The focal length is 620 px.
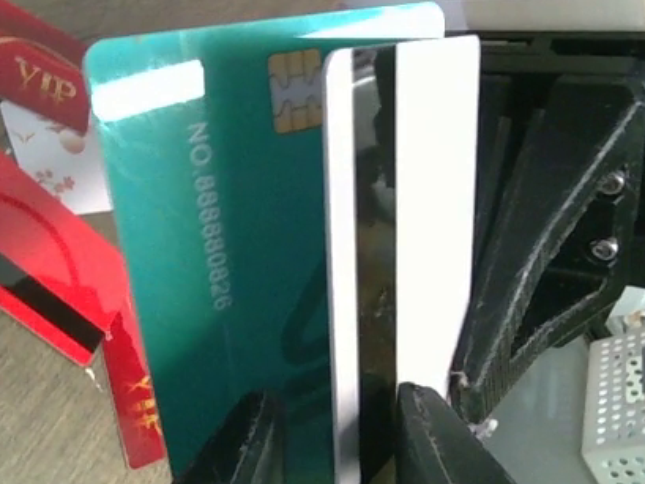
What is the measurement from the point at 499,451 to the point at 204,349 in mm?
477

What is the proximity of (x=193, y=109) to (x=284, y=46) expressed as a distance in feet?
0.050

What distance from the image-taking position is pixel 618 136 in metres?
0.134

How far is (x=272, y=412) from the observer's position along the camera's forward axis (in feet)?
0.286

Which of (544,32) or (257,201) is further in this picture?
(544,32)

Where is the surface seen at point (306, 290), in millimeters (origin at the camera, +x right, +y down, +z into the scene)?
(-2, 7, 93)

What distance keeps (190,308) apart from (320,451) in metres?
0.035

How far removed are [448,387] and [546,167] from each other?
52 mm

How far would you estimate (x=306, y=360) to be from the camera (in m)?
0.096

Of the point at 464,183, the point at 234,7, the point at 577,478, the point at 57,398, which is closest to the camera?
the point at 464,183

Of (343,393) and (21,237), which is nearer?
(343,393)

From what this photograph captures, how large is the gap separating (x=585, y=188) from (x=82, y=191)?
220 millimetres

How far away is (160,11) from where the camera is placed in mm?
364

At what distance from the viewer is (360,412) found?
3.31 inches

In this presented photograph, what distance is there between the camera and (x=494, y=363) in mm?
121

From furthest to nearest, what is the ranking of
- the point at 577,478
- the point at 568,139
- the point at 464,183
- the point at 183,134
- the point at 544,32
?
the point at 577,478
the point at 544,32
the point at 568,139
the point at 464,183
the point at 183,134

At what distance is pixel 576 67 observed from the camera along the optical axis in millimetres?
146

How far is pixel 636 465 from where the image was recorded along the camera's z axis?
0.603 m

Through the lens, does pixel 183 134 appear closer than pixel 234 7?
Yes

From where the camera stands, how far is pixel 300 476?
10.1 cm

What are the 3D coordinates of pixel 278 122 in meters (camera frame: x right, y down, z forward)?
(-0.006, -0.016, 0.082)

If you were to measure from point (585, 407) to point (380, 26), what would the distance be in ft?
2.283

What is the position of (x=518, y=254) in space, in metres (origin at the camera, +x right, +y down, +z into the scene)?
(0.040, 0.002, 0.126)
